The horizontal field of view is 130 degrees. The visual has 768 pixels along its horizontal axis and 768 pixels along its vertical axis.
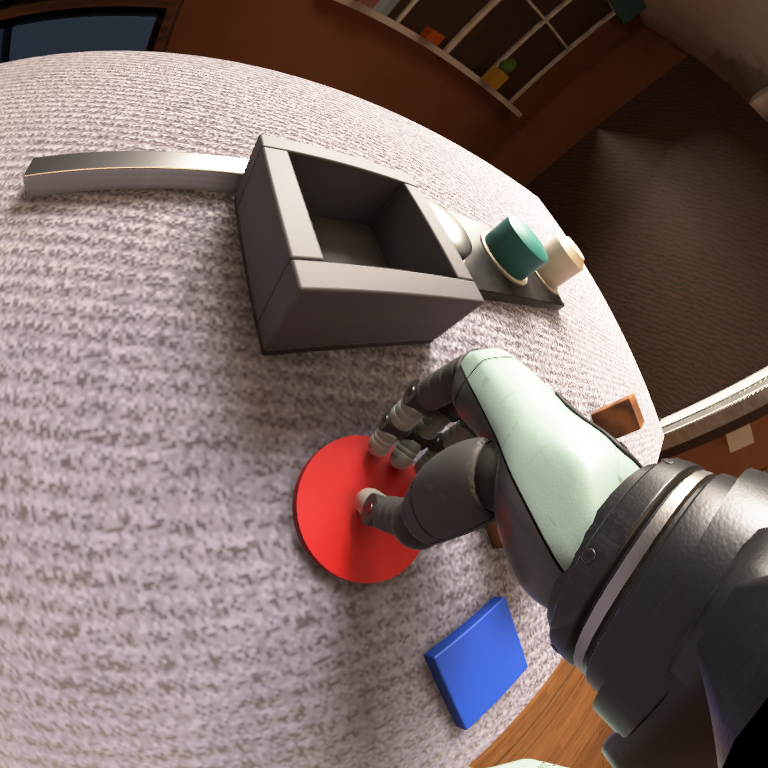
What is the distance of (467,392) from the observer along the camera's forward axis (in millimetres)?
121

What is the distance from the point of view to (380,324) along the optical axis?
0.712ft

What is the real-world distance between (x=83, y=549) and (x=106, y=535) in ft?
0.051

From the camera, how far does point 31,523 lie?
87 mm

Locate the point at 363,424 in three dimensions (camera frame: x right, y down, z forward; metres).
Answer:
(-0.013, 0.027, 0.220)

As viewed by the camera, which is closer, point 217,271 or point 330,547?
point 330,547

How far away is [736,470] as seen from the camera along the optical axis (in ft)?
5.577

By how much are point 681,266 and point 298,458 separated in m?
2.565

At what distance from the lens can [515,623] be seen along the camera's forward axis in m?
0.218

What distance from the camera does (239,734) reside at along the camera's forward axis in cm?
9.4

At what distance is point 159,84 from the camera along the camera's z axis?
240 mm

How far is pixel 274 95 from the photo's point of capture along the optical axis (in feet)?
1.165

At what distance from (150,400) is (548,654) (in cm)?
38.1

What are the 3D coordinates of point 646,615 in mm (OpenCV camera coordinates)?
(44, 39, 35)

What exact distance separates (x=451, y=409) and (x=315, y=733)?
0.207 metres

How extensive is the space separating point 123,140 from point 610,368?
0.879 m

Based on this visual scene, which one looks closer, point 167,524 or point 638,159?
point 167,524

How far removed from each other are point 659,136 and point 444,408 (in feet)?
9.414

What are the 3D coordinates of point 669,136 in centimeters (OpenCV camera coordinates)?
(201.4, -174.6, 129.4)

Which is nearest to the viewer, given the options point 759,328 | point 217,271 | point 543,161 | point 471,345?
point 217,271

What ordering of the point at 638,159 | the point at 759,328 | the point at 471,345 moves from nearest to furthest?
the point at 471,345
the point at 759,328
the point at 638,159

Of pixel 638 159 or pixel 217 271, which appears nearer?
pixel 217 271

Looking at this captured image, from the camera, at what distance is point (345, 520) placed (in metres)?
0.177
